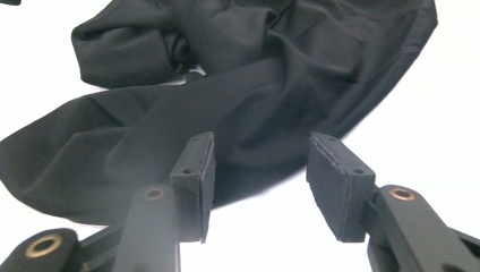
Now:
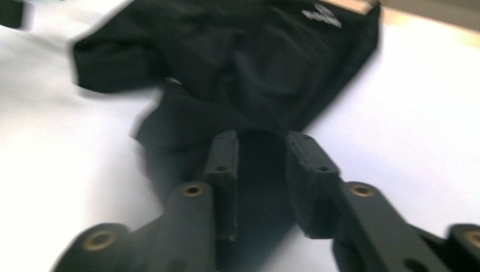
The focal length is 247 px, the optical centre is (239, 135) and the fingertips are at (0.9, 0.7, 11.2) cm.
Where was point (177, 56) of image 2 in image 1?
[203, 39]
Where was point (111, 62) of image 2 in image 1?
[121, 51]
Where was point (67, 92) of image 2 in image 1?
[73, 88]
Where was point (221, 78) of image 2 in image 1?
[257, 61]
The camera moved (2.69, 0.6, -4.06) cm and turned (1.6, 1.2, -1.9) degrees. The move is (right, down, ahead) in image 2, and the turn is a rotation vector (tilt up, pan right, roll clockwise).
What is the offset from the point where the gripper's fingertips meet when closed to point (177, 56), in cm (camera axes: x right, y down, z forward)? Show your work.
Match in image 1: (203, 39)
Lens distortion: small
Corrected for the turn = (203, 39) rotated by (-1.6, -1.2, 1.9) degrees = (201, 45)
Disparity in x = 201 - 177 = 24 px
Pixels from centre = 201 - 239 = -38 px
Depth = (focal length * move right - pixels from centre * move ahead) / disparity = (247 * 2.69 - (-38) * (-4.06)) / 24 = (664.43 - 154.28) / 24 = 510.15 / 24 = 21.3 cm
Right of the camera = (x - centre x) * depth / focal length = (177 - 239) * 21.3 / 247 = -5.3 cm
Down from the camera = (y - centre y) * depth / focal length = (56 - 135) * 21.3 / 247 = -6.8 cm
From the fingertips = (right, down, depth) - fingertips = (-5.3, -6.8, 21.3) - (0.9, 0.7, 11.2) = (-6.2, -7.5, 10.1) cm
Is that point where the fingertips would close? no
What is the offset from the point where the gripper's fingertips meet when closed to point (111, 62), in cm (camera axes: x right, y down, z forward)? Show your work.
Match in image 1: (121, 51)
Lens distortion: small
Corrected for the turn = (121, 51) rotated by (-1.6, -1.2, 1.9) degrees = (118, 54)
Disparity in y = 54 - 62 = -8 px, too small to triangulate
Depth: about 21.5 cm
Right of the camera = (x - centre x) * depth / focal length = (111 - 239) * 21.5 / 247 = -11.1 cm
Down from the camera = (y - centre y) * depth / focal length = (62 - 135) * 21.5 / 247 = -6.4 cm
From the fingertips = (right, down, depth) - fingertips = (-11.1, -6.4, 21.5) - (0.9, 0.7, 11.2) = (-12.0, -7.1, 10.3) cm
Is that point where the fingertips would close? no
